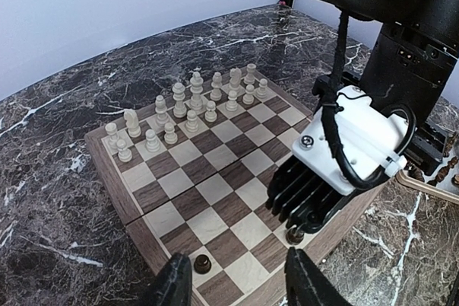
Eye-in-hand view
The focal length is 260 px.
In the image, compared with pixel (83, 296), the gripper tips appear higher.
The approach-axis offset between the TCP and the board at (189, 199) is 14 centimetres.
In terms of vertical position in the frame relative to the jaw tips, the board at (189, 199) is further up.
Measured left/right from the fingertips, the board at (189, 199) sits 5 centimetres to the left.
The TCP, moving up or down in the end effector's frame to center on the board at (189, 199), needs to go 9 centimetres down.
